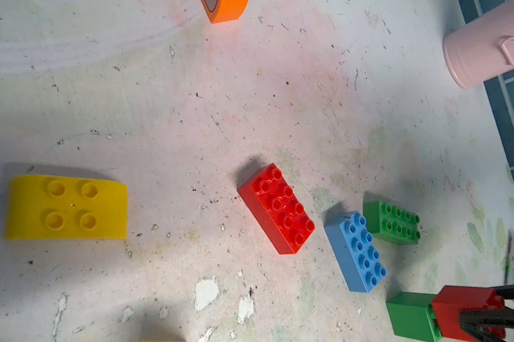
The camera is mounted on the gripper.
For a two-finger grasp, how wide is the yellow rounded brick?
about 1.2 inches
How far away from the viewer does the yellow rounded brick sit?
about 6.4 inches
